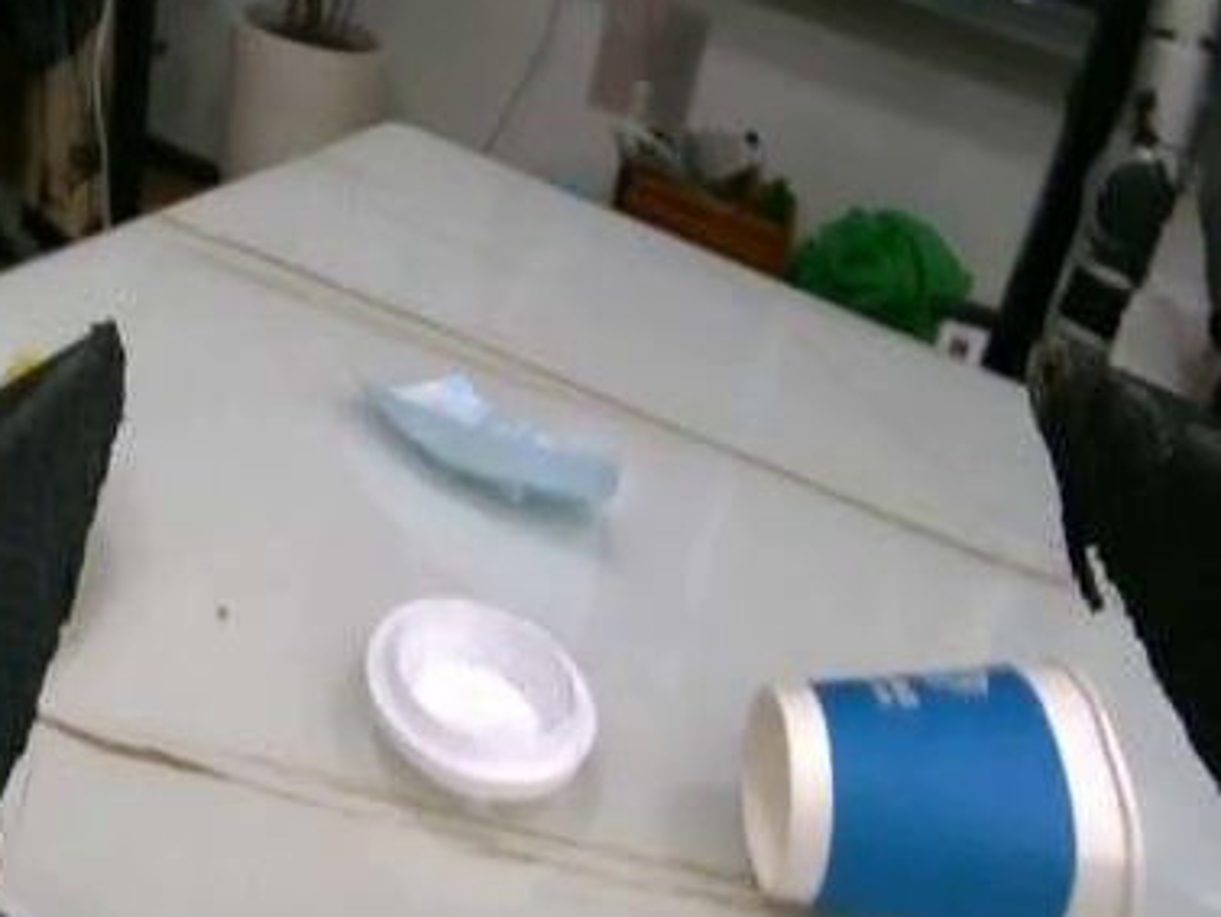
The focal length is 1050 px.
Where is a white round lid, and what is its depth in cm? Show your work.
Location: (484, 698)
Endpoints: (370, 647), (585, 754)
Apparent size = √((585 - 370)² + (754 - 647)²) = 240 px
Real size ≈ 9.1 cm
Distance = focal length × real size / apparent size = 1050 × 9.1 / 240 = 39.8 cm
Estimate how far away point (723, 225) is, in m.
2.26
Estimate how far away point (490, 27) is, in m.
2.70
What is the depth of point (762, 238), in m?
2.26
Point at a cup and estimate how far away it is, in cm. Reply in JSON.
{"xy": [937, 808], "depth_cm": 36.4}
